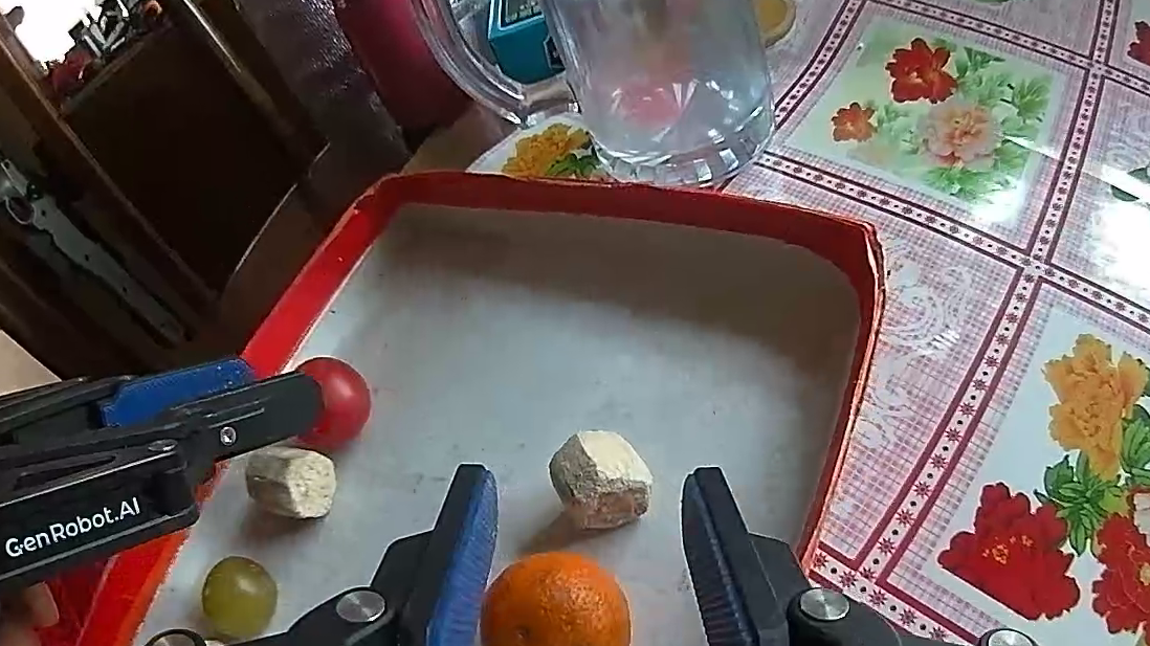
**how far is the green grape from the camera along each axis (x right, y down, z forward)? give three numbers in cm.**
(-11.0, 8.9, 17.1)

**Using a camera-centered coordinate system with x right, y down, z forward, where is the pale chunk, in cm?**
(0.4, 4.0, 15.7)

